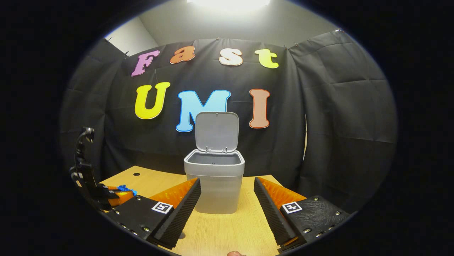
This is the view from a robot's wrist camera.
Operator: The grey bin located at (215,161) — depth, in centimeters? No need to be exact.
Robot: 49 centimeters
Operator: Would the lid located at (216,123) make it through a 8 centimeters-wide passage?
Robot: no
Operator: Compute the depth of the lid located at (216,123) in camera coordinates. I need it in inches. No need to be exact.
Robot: 18 inches
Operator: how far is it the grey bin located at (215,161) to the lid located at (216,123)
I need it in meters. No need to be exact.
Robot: 0.19 meters
